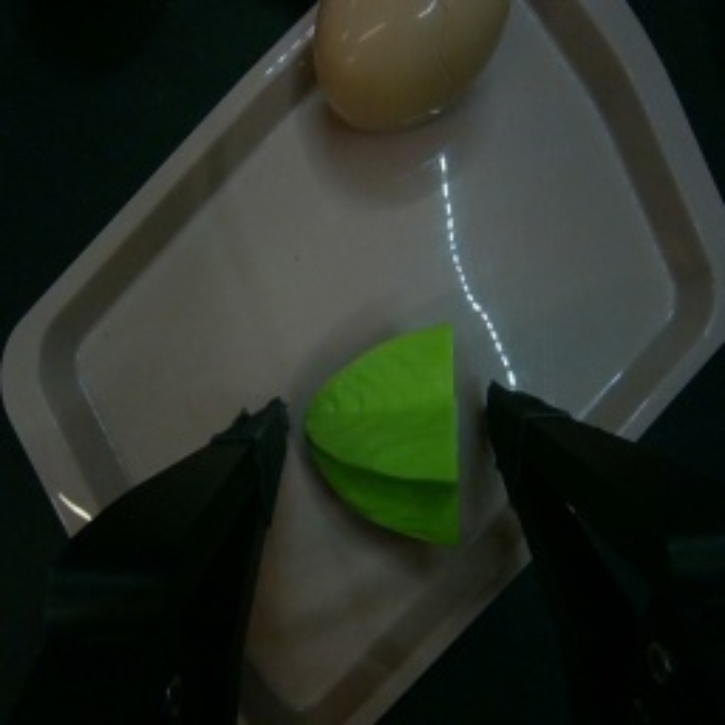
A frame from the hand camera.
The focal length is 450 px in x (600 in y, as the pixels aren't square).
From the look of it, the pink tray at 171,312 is 15.0 centimeters from the camera.
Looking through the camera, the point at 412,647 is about 15.1 centimeters away.
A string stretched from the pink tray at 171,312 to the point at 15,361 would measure 4.8 centimeters.
